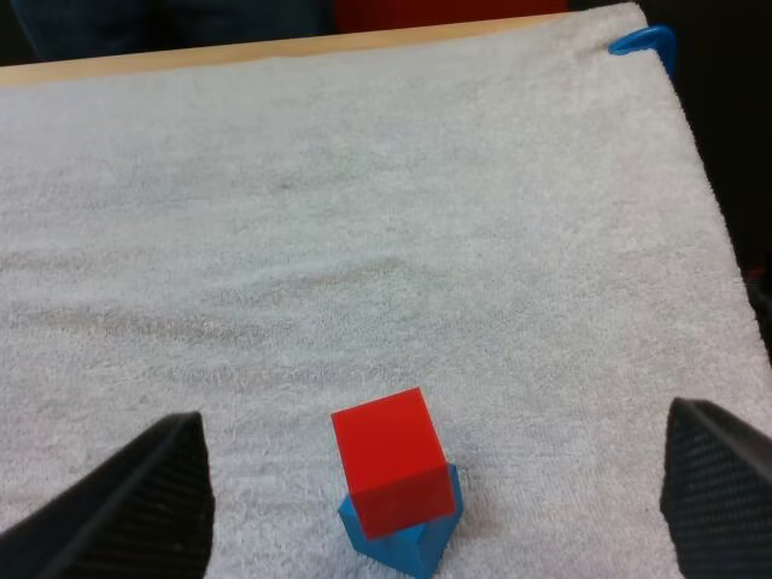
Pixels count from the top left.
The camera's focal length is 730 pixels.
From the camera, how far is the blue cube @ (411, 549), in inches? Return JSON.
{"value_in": 11.9}
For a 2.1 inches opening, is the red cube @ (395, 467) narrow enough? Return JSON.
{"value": true}
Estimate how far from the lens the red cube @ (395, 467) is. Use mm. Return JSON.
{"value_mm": 281}
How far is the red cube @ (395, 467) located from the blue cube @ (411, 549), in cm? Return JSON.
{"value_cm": 4.5}
